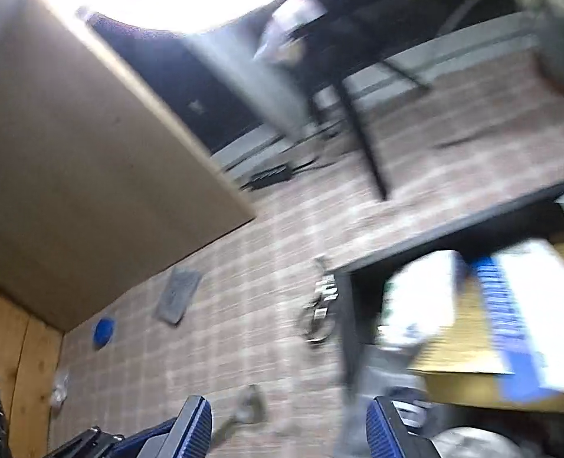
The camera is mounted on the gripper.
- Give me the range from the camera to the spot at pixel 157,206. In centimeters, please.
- 47.5 cm, roughly.
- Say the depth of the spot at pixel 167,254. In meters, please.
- 0.532 m.
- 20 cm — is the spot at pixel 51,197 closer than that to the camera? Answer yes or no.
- No
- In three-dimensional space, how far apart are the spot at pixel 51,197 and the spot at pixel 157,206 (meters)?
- It's about 0.164 m.
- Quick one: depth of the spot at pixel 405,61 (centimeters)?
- Roughly 49.0 cm from the viewpoint.
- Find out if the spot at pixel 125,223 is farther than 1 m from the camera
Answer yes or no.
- No
